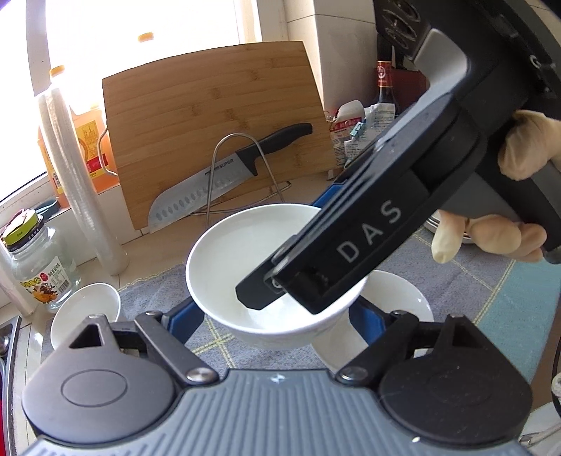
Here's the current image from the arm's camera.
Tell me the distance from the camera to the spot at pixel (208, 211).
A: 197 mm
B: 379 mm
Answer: B
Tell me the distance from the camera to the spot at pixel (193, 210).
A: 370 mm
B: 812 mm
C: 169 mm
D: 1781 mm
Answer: A
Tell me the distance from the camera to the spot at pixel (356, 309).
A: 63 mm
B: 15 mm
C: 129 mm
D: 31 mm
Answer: C
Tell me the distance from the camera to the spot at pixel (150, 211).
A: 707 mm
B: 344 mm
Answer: B
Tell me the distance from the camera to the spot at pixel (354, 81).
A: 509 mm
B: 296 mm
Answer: A
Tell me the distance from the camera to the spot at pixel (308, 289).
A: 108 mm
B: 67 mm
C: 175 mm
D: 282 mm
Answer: B
